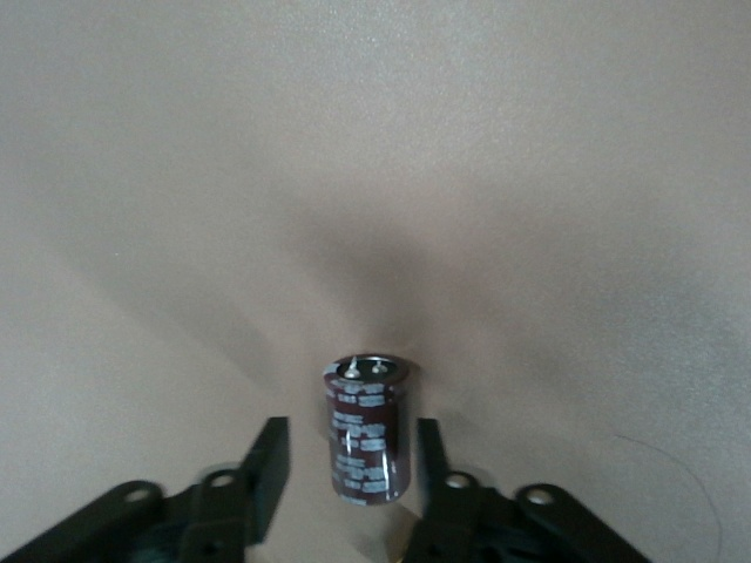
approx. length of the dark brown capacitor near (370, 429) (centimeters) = 5.1
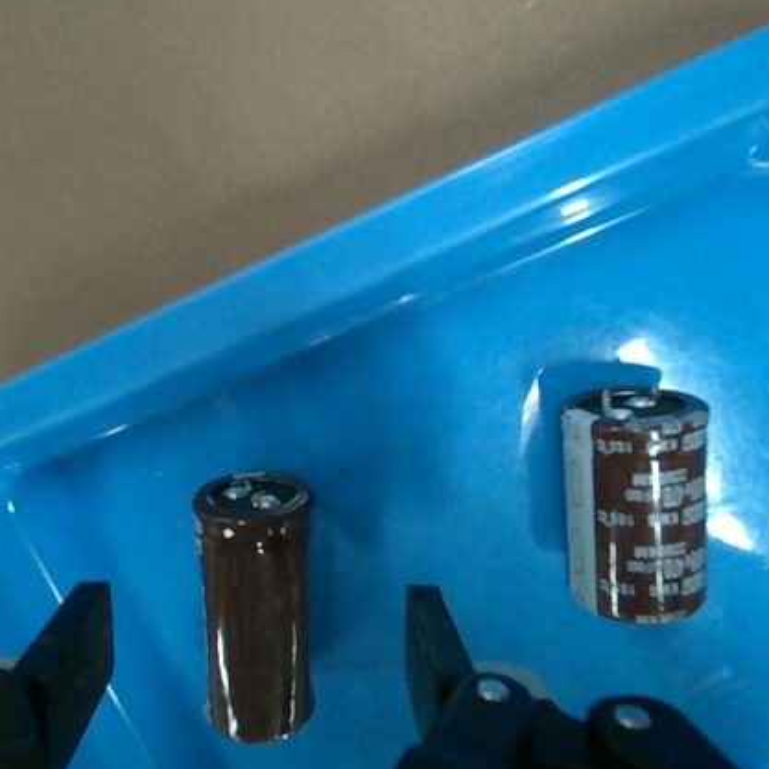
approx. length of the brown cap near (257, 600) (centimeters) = 6.7
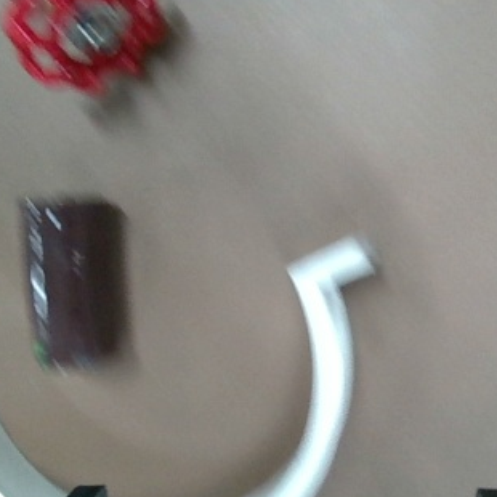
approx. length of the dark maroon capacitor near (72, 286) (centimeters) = 6.1
